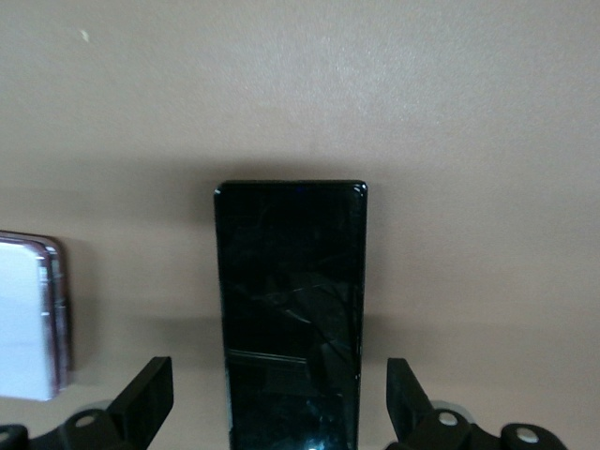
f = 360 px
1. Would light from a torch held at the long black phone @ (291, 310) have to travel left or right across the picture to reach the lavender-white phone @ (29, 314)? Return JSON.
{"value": "left"}
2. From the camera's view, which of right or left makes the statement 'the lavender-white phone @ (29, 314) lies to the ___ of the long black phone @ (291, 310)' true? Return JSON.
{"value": "left"}
